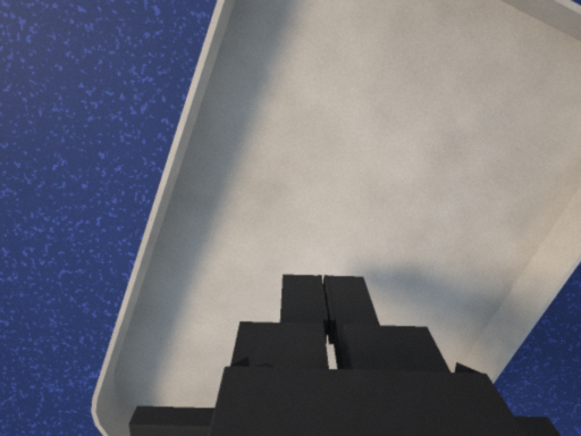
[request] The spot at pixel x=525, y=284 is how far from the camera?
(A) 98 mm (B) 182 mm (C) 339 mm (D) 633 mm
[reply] B
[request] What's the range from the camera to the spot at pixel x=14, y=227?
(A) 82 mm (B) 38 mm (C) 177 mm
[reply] C
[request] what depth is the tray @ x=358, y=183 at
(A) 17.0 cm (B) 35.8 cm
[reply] A
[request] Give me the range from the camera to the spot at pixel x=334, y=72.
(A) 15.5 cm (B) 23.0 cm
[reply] A
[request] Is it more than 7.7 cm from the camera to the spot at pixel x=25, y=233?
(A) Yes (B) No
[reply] A
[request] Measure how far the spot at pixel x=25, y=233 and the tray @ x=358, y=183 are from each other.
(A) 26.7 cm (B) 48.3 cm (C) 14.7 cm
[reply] C
